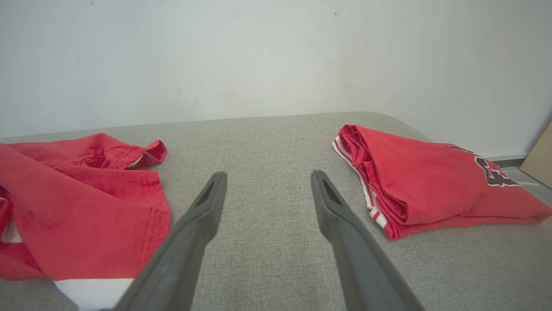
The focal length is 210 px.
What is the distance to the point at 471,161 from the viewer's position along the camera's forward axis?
25.2 centimetres

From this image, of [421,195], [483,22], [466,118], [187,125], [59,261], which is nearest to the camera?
[59,261]

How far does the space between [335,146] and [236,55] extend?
0.391 meters

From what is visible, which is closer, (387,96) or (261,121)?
(261,121)

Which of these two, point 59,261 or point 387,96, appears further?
point 387,96

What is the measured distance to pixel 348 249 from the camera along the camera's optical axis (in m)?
0.071

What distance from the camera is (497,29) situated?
56.8cm

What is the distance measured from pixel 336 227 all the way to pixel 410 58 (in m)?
0.712

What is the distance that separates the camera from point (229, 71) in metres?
0.558

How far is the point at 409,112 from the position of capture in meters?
0.678

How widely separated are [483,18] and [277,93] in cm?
61.8

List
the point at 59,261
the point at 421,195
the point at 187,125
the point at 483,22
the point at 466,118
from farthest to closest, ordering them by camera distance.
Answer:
the point at 466,118 > the point at 483,22 > the point at 187,125 > the point at 421,195 > the point at 59,261

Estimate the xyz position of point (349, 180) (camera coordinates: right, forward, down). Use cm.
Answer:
(9.1, 26.5, 1.1)

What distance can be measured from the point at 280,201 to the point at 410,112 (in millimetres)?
659

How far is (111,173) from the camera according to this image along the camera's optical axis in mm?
219

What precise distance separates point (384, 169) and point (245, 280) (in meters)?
0.182

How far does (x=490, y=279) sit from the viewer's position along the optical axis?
172mm

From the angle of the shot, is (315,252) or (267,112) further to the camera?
(267,112)

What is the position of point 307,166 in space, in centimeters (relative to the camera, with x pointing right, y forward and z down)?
(4.2, 28.6, -0.7)

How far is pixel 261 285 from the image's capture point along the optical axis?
0.555ft

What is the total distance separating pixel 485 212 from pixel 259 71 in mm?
542

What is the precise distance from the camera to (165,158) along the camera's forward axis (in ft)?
0.990

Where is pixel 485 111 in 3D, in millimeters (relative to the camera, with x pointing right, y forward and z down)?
(733, 707, -212)
